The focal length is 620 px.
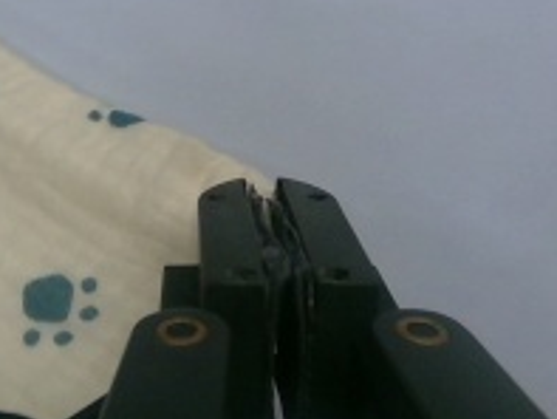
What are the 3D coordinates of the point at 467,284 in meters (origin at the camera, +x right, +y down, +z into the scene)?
(0.041, 0.016, 0.141)

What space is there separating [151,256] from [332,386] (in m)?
0.050

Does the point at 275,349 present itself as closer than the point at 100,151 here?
Yes

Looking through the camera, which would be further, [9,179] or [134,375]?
[9,179]

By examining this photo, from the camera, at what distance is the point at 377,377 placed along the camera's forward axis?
0.075 metres

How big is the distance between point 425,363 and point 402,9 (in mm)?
124

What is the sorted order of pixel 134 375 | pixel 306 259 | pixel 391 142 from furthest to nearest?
pixel 391 142
pixel 306 259
pixel 134 375

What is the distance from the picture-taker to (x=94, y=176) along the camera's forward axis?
127mm

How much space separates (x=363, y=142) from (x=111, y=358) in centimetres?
8.1

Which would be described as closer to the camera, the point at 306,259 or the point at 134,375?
the point at 134,375

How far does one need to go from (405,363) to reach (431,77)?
0.355 feet

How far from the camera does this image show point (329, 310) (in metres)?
0.080

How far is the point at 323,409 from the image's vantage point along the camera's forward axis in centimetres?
8.2

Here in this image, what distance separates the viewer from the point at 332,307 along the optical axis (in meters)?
0.080

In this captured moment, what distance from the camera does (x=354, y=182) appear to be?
5.89 inches

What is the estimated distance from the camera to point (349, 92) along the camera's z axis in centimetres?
16.0

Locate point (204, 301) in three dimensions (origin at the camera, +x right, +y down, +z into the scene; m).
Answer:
(-0.010, 0.012, 0.080)

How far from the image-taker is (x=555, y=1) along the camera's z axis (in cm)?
17.5

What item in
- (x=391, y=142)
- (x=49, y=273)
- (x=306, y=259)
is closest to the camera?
(x=306, y=259)

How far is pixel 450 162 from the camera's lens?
15.3 centimetres

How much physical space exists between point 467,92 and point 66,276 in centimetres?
10.8

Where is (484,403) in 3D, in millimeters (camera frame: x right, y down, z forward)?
(20, 19, 64)
